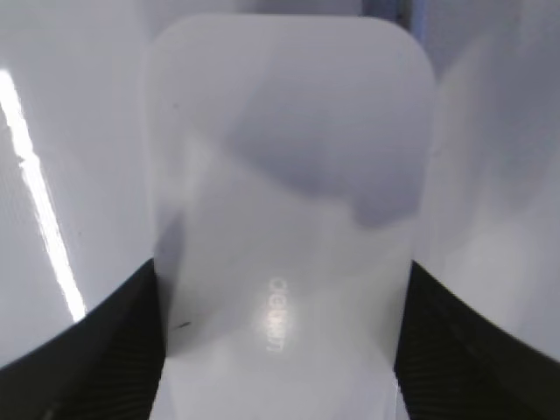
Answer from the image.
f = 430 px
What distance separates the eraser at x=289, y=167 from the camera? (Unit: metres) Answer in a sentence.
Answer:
The distance from the camera to the eraser at x=289, y=167 is 0.090 m.
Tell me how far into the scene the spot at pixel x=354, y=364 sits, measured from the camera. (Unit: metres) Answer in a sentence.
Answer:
The distance from the camera to the spot at pixel x=354, y=364 comes out to 0.108 m.
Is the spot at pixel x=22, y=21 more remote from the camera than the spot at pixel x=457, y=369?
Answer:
Yes
